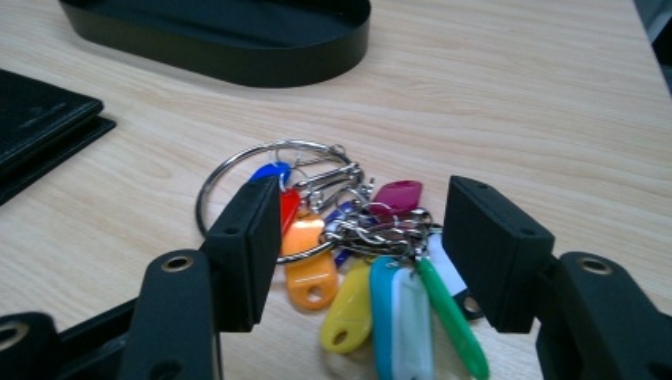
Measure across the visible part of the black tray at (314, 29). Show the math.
Physical size ≈ 22.6 cm
Opposite edges: (99, 43), (366, 43)
Size in the image = 366 − 99 = 267 px
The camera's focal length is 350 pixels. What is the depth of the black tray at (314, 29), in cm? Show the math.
Distance = focal length × physical size ÷ size in the image = 350 × 22.6 ÷ 267 = 29.6 cm
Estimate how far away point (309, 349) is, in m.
0.131
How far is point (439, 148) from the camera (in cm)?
21.1
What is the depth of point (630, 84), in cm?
26.7
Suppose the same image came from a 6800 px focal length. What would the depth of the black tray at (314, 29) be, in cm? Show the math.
Distance = focal length × physical size ÷ size in the image = 6800 × 22.6 ÷ 267 = 575.6 cm
